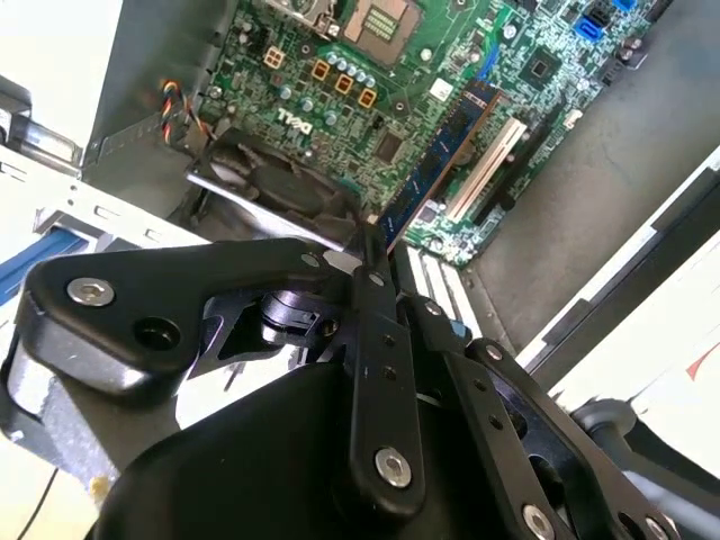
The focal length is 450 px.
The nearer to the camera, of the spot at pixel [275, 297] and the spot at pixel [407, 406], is the spot at pixel [407, 406].
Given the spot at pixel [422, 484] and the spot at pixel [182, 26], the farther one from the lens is the spot at pixel [182, 26].
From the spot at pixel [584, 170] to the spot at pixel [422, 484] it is 292 millimeters.
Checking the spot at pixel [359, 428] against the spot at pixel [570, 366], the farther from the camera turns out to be the spot at pixel [570, 366].
